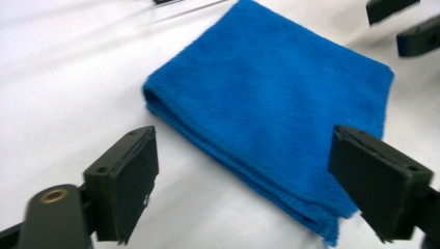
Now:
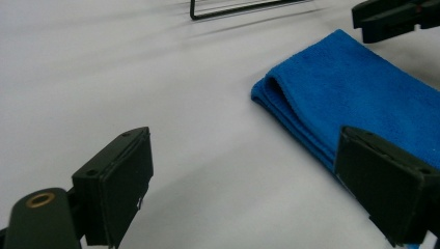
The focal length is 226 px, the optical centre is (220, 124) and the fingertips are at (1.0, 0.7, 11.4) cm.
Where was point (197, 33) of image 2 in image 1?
[161, 18]
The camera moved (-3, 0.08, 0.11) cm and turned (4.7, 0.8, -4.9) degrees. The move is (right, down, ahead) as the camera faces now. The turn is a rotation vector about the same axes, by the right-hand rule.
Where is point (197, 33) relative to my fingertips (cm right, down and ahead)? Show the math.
Match in image 1: (161, 18)
Lens distortion: small
With the camera's turn undone = (161, 18) rotated by (-4.7, -0.8, 4.9) degrees = (168, 35)
Parallax in x = 168 - 197 = -29 px
Pixels from centre = 168 - 220 = -52 px
Depth = (focal length * move right - pixels from centre * move ahead) / parallax = (226 * (-3) - (-52) * 0.11) / (-29) = (-678 - (-5.72)) / (-29) = -672.28 / (-29) = 23.2 cm
Right of the camera = (x - centre x) * depth / focal length = (197 - 220) * 23.2 / 226 = -2.4 cm
Down from the camera = (y - centre y) * depth / focal length = (33 - 124) * 23.2 / 226 = -9.3 cm
From the fingertips = (right, down, depth) - fingertips = (-2.4, -9.3, 23.2) - (1.0, 0.7, 11.4) = (-3.4, -10.0, 11.8) cm
Between the fingers? no
